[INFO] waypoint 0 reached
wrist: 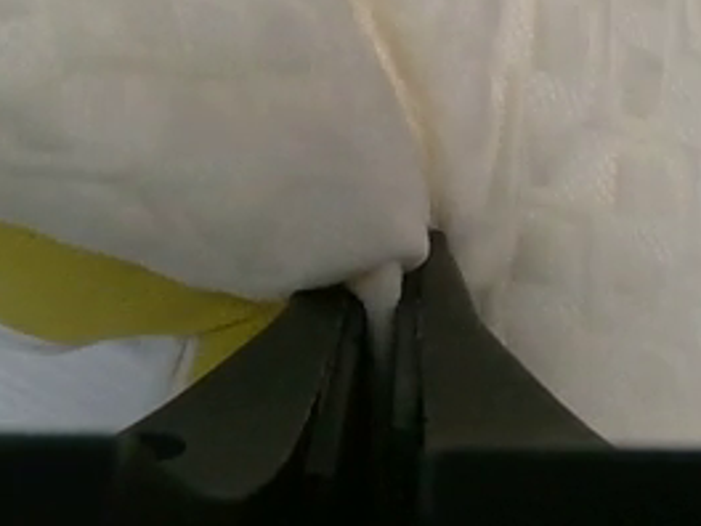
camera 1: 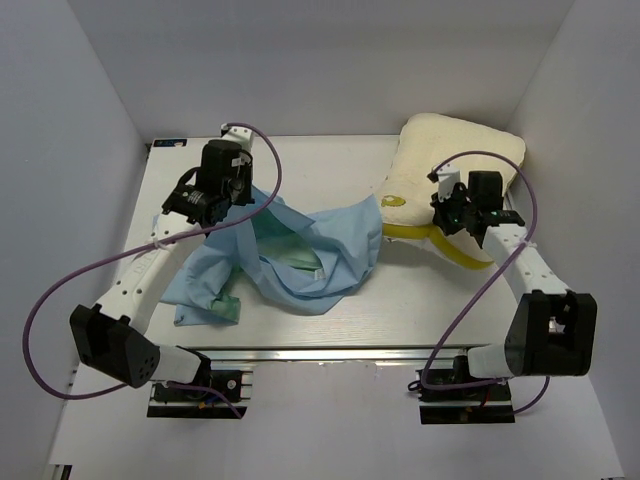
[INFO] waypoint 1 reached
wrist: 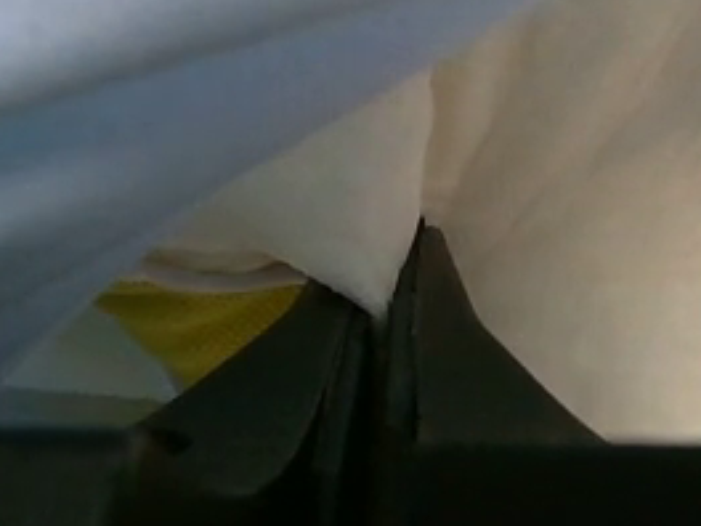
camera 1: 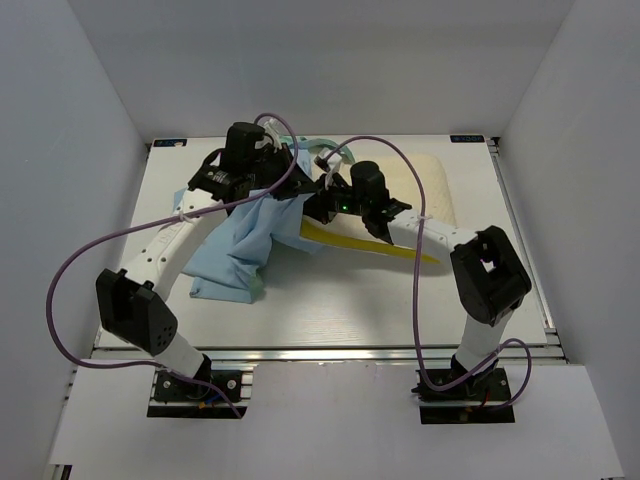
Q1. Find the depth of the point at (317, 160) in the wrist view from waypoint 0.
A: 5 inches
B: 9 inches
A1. A

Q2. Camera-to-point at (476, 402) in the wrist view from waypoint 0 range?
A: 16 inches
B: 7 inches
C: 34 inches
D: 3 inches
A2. D

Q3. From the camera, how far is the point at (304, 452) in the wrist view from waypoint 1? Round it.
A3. 3 inches

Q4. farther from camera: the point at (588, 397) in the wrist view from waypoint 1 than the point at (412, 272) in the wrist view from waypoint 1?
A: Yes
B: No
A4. A

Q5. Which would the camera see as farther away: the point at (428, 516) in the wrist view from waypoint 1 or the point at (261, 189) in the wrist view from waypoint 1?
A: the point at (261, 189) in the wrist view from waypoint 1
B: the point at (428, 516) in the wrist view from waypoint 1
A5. A

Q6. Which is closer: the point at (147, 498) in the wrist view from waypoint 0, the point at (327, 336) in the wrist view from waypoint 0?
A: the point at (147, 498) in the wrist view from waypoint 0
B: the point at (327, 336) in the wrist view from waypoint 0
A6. A

